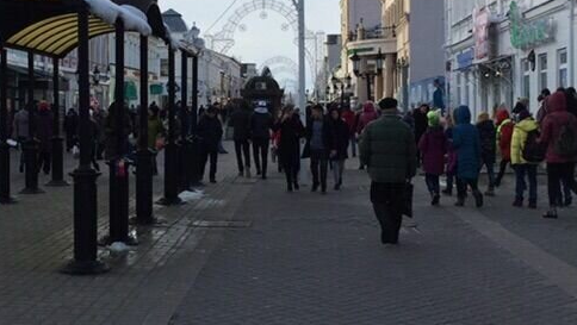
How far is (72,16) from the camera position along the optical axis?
1497 centimetres

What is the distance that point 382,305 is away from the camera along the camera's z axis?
8.59m

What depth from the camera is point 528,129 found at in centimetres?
1629

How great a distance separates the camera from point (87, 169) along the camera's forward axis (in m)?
9.70

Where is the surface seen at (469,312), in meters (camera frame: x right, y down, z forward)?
(1.44, 1.20, 8.34)

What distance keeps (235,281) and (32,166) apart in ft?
32.0

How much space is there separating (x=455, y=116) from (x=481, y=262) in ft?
20.7

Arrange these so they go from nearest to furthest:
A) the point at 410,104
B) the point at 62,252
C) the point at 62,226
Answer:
the point at 62,252, the point at 62,226, the point at 410,104

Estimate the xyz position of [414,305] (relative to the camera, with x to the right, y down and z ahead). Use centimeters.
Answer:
(103, 118, 861)

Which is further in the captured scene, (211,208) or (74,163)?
(74,163)

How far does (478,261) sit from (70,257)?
14.1 ft

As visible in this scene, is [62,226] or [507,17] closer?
[62,226]

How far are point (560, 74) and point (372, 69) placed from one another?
27.3 meters

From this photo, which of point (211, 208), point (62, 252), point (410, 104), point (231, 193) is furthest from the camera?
point (410, 104)

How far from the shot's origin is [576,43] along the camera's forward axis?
2519 cm

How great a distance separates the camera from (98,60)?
60.6 meters

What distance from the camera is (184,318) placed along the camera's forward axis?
312 inches

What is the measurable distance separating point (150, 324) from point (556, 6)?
826 inches

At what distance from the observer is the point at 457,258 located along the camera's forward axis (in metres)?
11.2

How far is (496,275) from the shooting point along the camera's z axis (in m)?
10.1

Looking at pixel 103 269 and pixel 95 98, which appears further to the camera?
pixel 95 98

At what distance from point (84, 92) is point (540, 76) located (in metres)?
21.2

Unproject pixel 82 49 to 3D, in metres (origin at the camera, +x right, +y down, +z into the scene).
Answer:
(-1.94, -1.07, 9.63)
